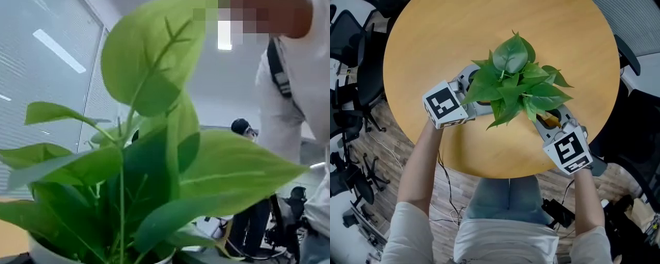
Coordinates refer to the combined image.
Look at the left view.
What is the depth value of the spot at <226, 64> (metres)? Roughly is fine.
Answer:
2.63
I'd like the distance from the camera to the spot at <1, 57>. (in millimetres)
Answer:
532
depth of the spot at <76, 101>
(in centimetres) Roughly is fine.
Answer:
112
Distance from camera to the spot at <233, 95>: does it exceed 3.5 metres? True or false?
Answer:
False.
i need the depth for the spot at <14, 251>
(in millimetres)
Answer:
107
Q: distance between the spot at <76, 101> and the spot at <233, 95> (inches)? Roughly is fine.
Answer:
98
